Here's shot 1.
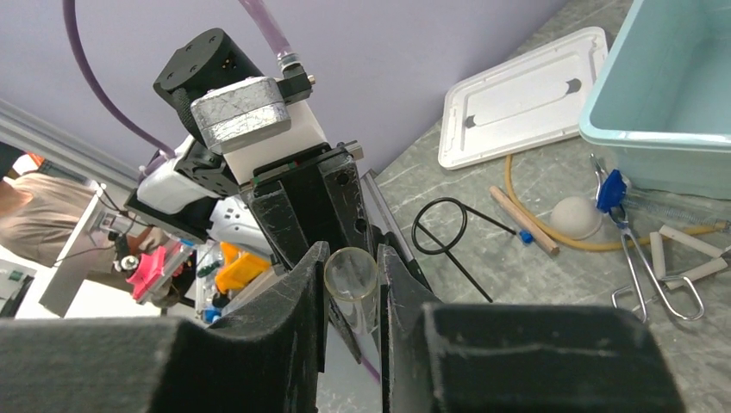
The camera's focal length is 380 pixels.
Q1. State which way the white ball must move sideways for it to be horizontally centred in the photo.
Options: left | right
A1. left

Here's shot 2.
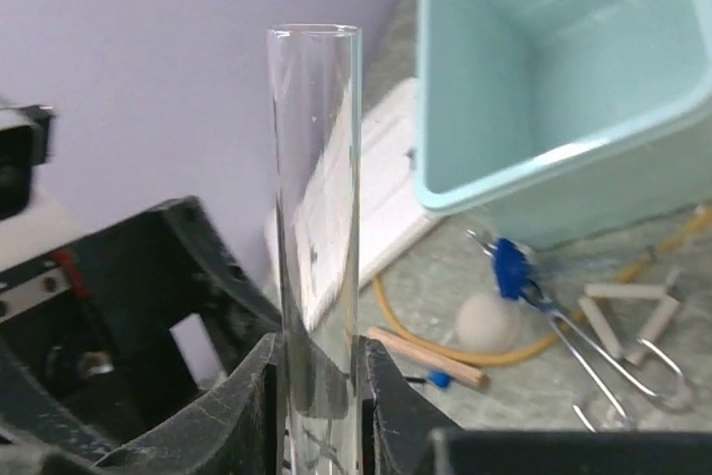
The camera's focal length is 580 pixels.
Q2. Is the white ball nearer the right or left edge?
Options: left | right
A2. right

